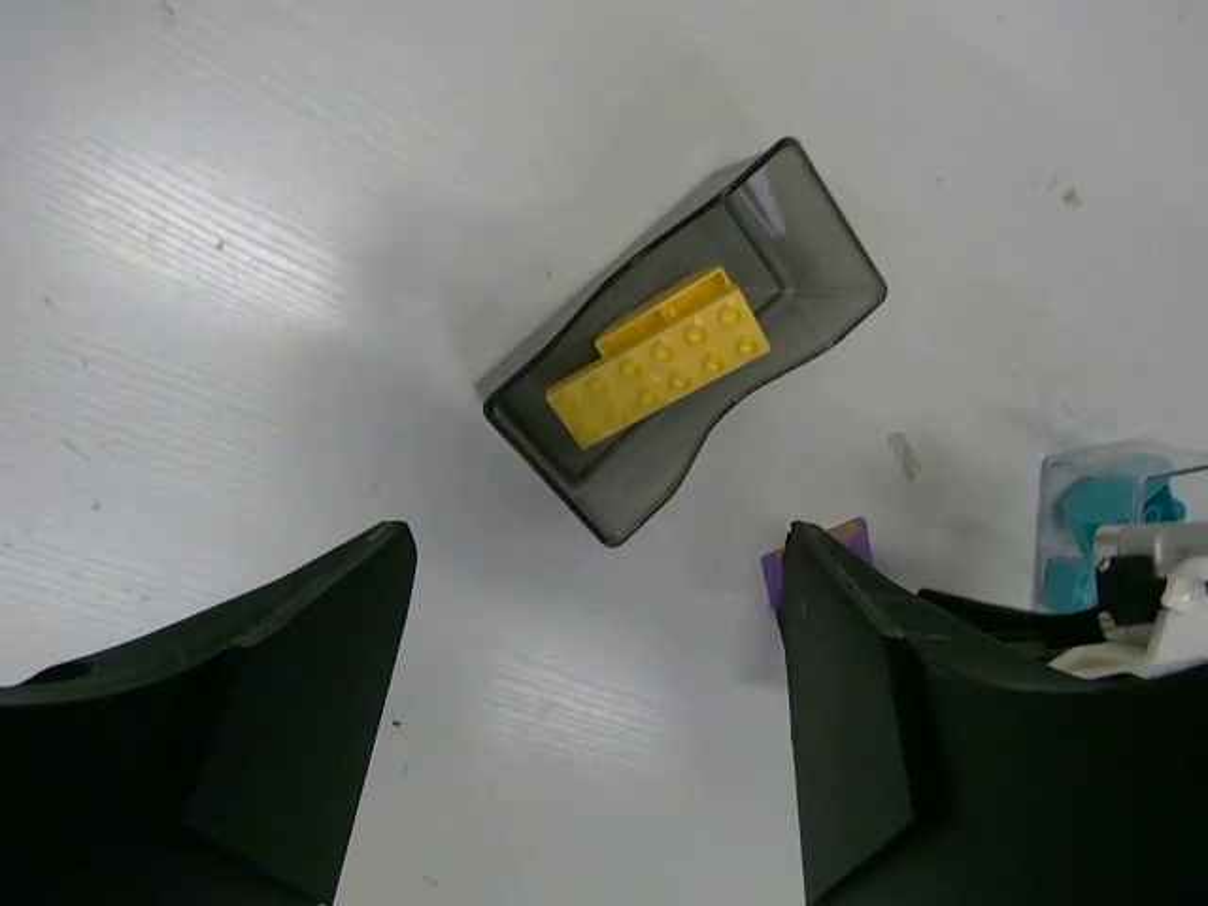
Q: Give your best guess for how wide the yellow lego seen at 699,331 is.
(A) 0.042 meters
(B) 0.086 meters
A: A
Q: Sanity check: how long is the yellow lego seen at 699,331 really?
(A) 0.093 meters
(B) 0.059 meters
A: A
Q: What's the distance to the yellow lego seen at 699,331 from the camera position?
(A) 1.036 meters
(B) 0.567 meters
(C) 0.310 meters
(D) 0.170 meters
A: C
